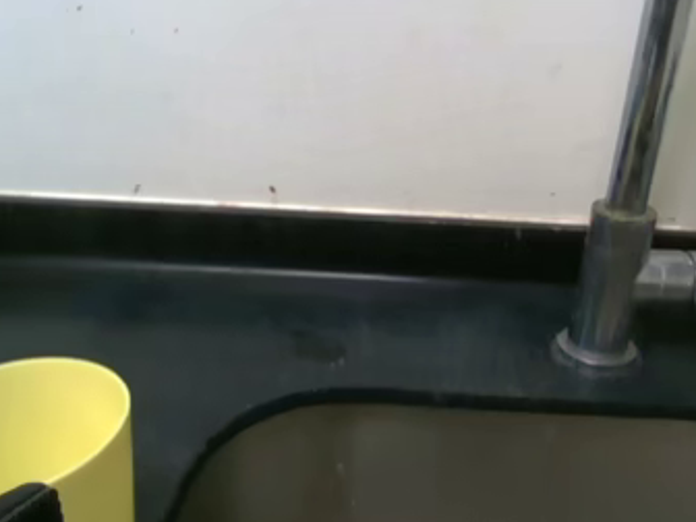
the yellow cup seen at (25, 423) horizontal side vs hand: left
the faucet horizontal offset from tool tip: 111 mm right
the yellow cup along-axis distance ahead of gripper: 109 mm
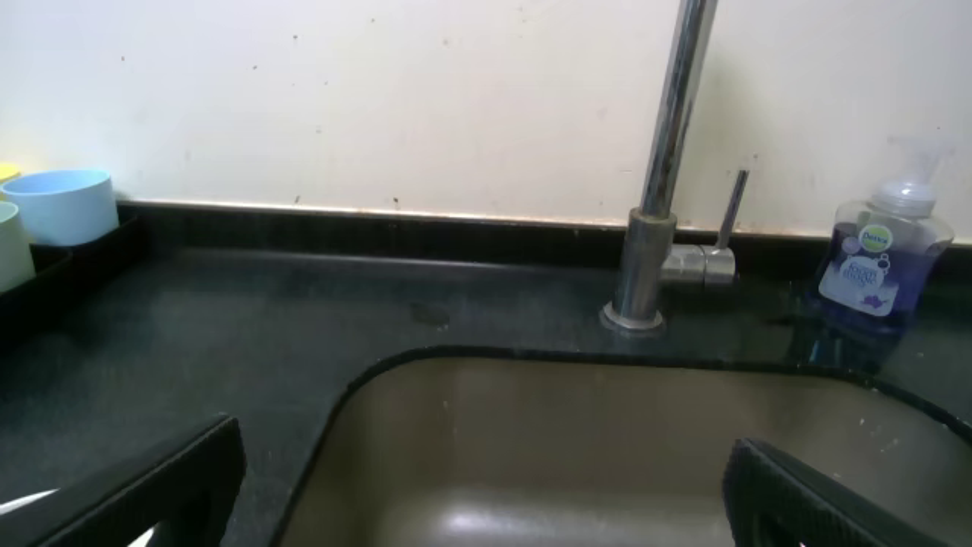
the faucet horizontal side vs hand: right
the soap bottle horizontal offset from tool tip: 297 mm right
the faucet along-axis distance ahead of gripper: 259 mm
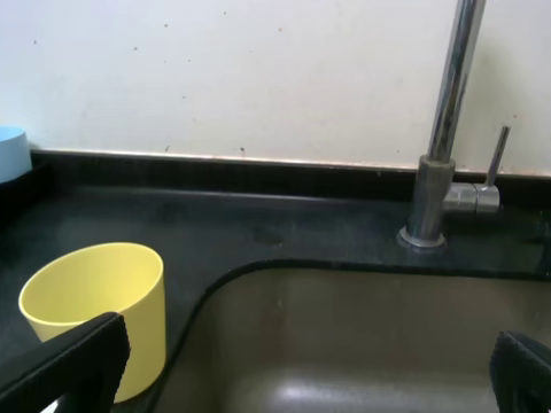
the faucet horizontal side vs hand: right
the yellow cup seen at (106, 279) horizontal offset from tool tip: 147 mm left
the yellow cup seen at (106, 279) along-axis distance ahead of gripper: 109 mm
